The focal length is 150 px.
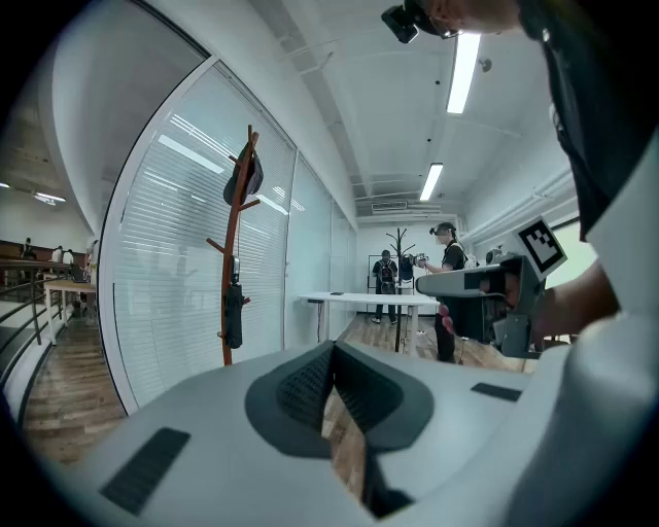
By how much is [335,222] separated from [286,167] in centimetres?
136.1

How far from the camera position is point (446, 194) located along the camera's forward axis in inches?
131.67

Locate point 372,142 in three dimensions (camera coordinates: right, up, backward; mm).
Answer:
(778, 2220, -2371)

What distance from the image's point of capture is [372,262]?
13.558 ft

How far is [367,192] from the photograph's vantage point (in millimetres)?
3860

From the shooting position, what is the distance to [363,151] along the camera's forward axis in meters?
2.566

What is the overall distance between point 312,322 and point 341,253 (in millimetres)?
1426

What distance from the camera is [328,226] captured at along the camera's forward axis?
7.365ft

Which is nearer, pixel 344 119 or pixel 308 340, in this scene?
pixel 308 340

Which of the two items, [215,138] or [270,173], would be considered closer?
[215,138]

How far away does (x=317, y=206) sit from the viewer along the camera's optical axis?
6.229 feet

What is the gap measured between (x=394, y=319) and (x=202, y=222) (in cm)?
392.9

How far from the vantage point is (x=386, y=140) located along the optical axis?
2.278m

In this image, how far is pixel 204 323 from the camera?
63.0 centimetres

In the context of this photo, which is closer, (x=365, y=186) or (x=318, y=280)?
(x=318, y=280)

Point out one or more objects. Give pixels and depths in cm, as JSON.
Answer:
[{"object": "umbrella", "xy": [234, 315], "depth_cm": 47.5}]

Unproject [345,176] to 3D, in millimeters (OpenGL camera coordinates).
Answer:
(345, 1914, -3141)

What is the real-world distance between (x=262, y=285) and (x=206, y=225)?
1.742 ft
